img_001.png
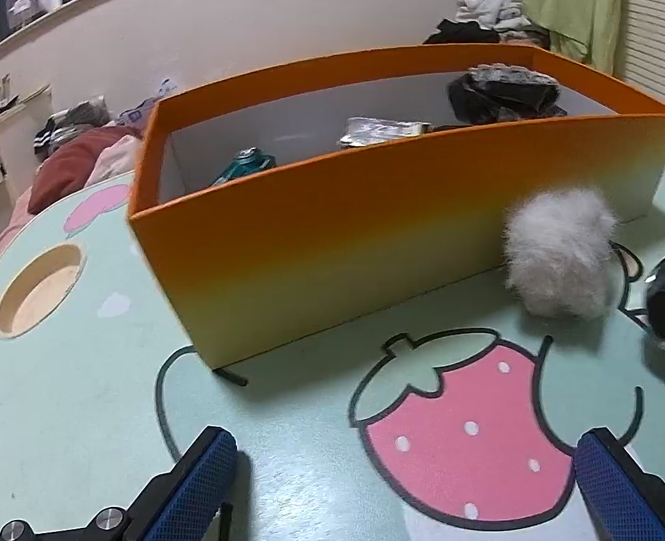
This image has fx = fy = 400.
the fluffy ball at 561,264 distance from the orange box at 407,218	2.0 in
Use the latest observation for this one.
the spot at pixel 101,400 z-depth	5.4 in
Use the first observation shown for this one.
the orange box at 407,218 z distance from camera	5.0 in
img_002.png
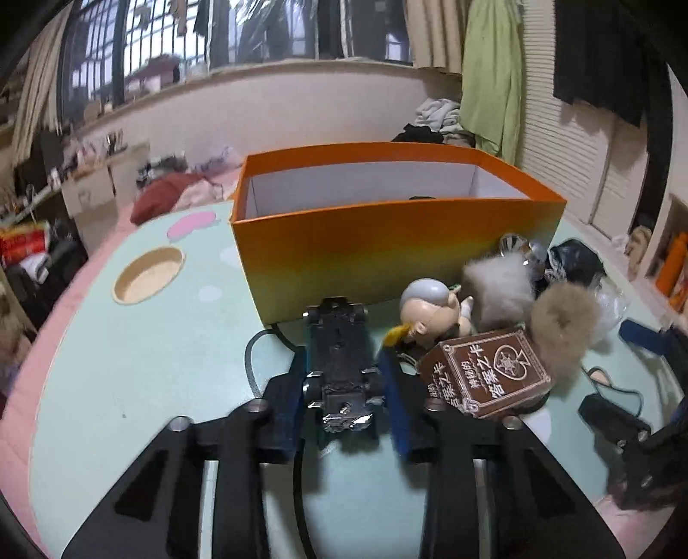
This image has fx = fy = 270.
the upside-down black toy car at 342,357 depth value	4.4 in
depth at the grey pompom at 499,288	4.4 in
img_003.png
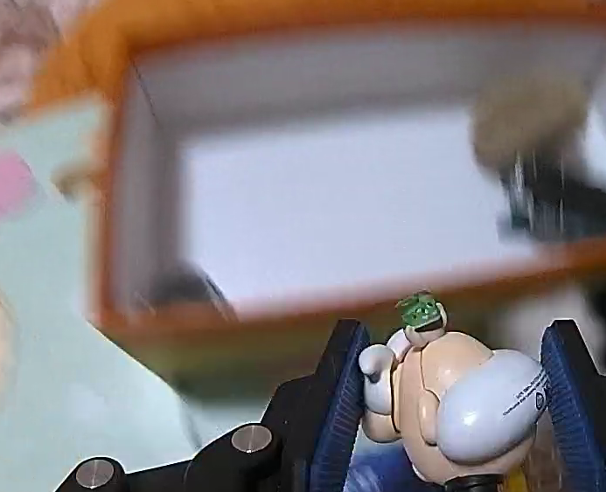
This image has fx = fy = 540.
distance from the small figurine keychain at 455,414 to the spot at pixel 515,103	7.6 in
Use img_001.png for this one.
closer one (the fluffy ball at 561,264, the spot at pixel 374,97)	The fluffy ball at 561,264
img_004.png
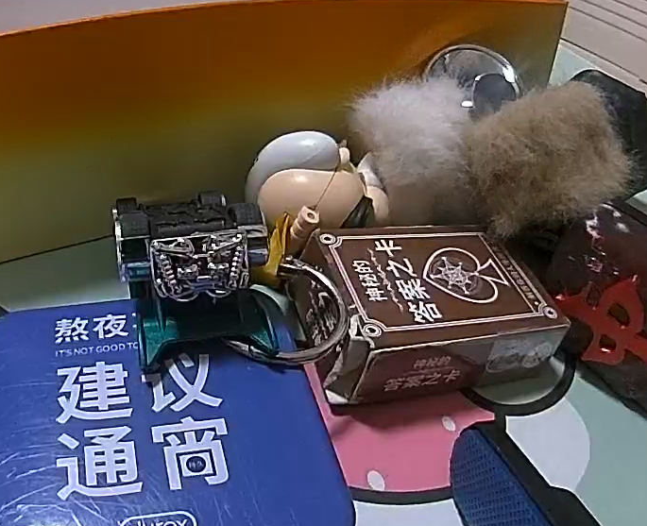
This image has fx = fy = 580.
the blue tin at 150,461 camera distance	3.6 in
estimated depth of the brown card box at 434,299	5.2 in
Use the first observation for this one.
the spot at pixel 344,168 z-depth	4.2 in
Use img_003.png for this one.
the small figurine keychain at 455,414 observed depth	3.8 in
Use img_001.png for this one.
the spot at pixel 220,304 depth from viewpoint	4.9 in
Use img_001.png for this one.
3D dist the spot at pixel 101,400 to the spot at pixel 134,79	58.2 in
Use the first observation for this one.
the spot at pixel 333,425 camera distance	4.7 in
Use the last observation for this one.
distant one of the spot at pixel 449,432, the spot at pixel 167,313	The spot at pixel 449,432
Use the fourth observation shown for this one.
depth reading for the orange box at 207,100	5.6 in
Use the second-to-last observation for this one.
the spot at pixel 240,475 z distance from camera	2.9 in
